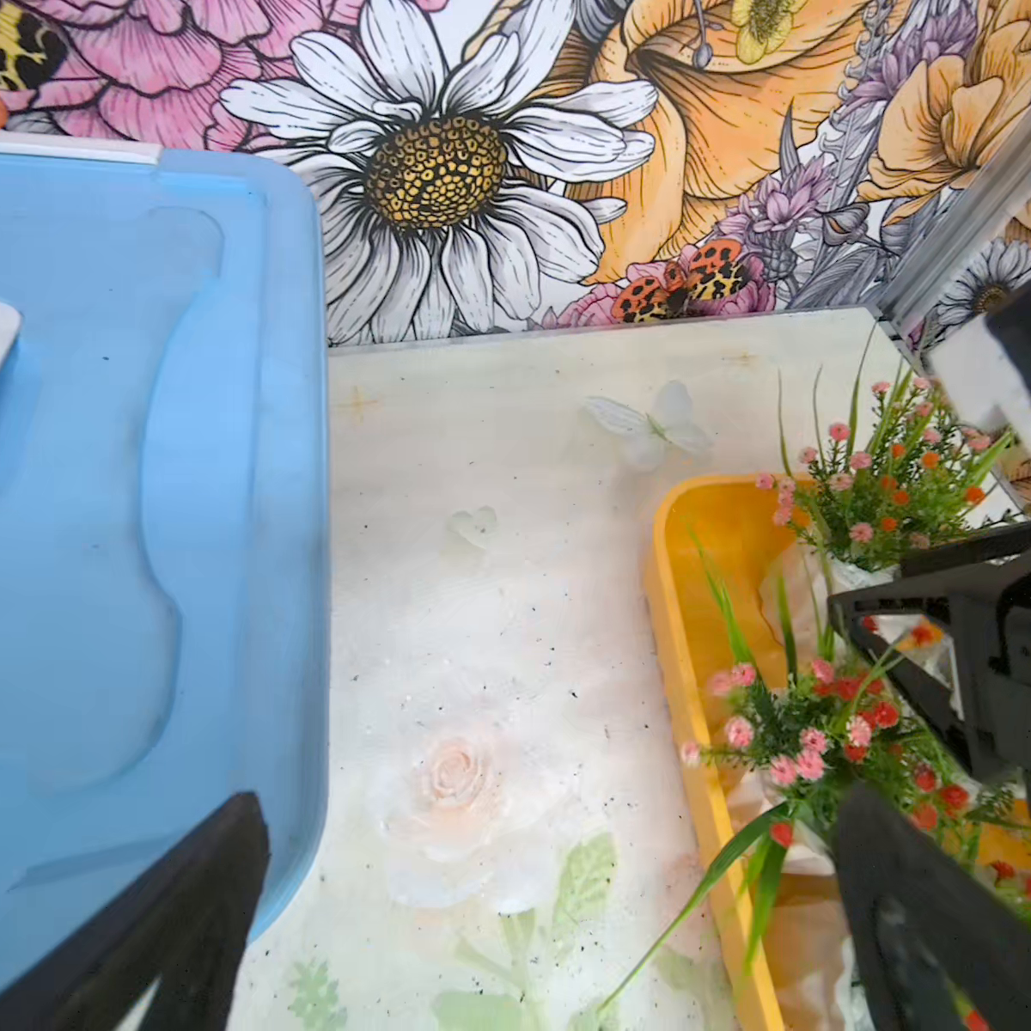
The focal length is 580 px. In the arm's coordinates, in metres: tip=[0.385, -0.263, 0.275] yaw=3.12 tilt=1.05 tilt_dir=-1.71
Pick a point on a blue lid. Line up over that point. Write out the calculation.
Blue lid: at (12, 721)
Where the gripper would land: (461, 871)
Offset right in the image: about -0.138 m
Offset up in the image: about 0.029 m
Image right, in the arm's axes = (cos(yaw), sin(yaw)) = (cos(3.12), sin(3.12)) = (-1.000, 0.022)
Image up, in the arm's axes = (-sin(yaw), cos(yaw)) = (-0.022, -1.000)
Move = offset right * image right + offset up * image up = -0.138 * (-1.000, 0.022) + 0.029 * (-0.022, -1.000) = (0.137, -0.032) m
Target = tip + move = (0.385, -0.263) + (0.137, -0.032) = (0.522, -0.295) m
Length of the move = sqrt(0.137^2 + (-0.032)^2) = 0.141 m
Lined up before the move (within 0.02 m)? 0.141 >= 0.02, so no
